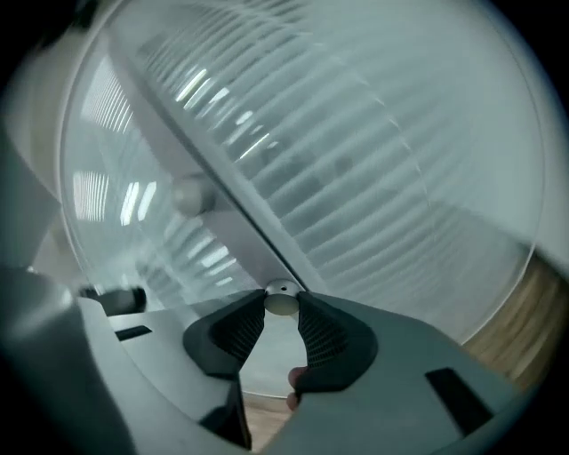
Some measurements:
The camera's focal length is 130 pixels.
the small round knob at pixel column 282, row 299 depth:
4.2 in
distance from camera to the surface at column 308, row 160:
4.6 in
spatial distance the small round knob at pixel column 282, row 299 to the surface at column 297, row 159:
5.0 in
